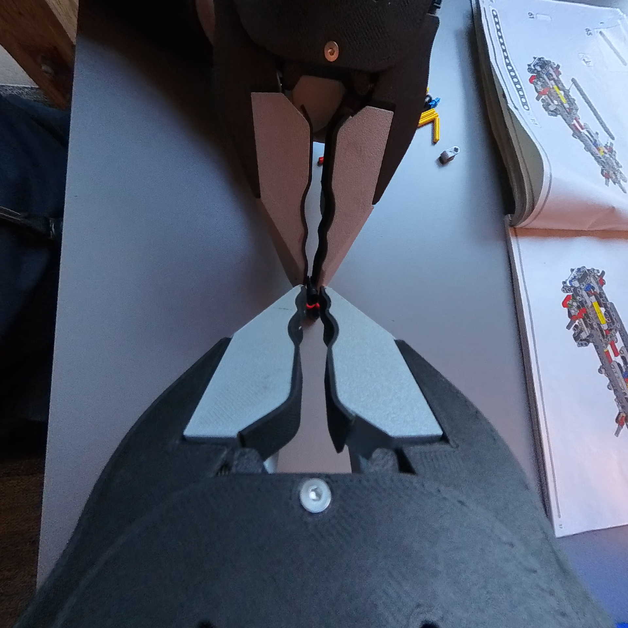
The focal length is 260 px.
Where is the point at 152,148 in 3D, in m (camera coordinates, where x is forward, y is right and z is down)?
(0.209, -0.128, -0.132)

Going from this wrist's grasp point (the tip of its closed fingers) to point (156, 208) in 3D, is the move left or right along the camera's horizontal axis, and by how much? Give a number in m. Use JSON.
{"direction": "left", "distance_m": 0.121}

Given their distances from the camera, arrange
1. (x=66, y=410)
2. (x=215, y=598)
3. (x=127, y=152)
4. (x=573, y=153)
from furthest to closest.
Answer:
(x=573, y=153), (x=127, y=152), (x=66, y=410), (x=215, y=598)

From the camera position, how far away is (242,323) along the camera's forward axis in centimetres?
20.1

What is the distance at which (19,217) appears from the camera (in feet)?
0.638

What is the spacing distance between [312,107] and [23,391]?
1.080 ft

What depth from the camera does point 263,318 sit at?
106mm

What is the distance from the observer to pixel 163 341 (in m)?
0.192

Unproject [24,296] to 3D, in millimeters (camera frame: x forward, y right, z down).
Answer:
(204, -224, -13)

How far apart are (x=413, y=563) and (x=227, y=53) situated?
16.1cm

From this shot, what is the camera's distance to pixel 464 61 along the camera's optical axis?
10.41 inches

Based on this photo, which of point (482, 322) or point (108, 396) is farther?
point (482, 322)

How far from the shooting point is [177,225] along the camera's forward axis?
20.4 centimetres

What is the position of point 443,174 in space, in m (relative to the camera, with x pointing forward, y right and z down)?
(0.244, 0.120, -0.129)

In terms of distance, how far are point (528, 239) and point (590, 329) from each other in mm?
99

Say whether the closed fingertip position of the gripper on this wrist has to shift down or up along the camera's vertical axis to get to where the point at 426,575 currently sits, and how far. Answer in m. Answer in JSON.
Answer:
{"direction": "down", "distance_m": 0.054}

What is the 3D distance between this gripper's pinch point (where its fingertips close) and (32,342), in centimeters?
25.2

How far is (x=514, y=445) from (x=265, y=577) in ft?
0.850

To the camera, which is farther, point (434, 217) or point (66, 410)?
point (434, 217)

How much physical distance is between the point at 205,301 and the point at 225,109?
12.6 cm

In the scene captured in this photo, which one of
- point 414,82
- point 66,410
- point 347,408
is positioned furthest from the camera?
point 66,410

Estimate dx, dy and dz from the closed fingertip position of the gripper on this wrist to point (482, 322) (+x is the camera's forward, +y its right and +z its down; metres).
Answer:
(0.077, 0.148, 0.021)

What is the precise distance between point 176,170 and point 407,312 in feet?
0.720

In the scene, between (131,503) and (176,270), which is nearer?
(131,503)

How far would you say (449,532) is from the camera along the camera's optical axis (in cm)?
4.5

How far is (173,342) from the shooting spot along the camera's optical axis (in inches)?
7.59

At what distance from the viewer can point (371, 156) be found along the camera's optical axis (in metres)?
0.127
